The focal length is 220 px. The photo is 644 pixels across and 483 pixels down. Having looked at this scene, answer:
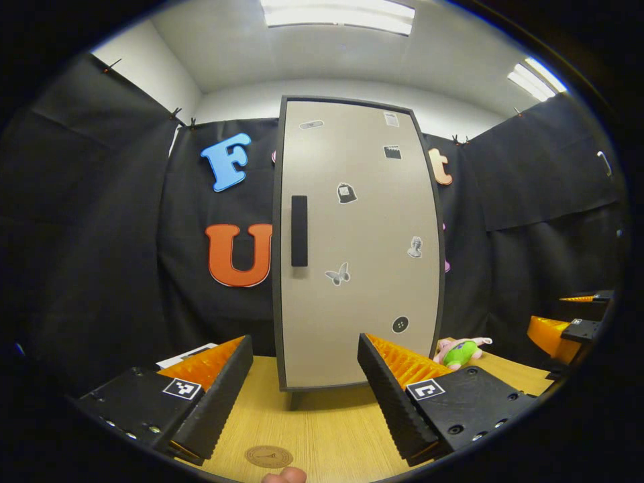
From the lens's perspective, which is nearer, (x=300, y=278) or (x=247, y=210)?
(x=300, y=278)

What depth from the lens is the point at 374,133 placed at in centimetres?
45.2

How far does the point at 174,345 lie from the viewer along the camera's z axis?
684mm

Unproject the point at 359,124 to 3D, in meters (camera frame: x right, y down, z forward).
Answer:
(0.095, -0.327, 0.452)

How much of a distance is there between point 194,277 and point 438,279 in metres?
0.852

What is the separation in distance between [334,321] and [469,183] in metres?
1.179

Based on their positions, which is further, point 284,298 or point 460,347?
point 460,347

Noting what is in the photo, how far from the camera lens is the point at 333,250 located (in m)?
0.412

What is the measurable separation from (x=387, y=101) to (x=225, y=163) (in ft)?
4.969

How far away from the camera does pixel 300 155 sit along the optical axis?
0.425 metres

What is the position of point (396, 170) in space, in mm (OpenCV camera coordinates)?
(172, -182, 445)

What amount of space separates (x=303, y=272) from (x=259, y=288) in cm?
44.7

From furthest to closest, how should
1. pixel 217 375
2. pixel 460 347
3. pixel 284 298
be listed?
1. pixel 460 347
2. pixel 284 298
3. pixel 217 375

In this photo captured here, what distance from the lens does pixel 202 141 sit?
35.02 inches

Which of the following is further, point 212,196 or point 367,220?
point 212,196

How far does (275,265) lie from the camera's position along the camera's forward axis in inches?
15.58

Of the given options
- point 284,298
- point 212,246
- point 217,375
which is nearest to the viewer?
point 217,375

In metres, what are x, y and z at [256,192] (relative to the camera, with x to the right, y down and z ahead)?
(-0.279, -0.238, 0.869)

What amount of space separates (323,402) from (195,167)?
1.184 m

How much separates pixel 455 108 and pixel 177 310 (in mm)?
2822

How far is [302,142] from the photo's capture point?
0.429 metres

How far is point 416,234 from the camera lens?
1.415 ft

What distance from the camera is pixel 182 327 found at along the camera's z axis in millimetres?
719
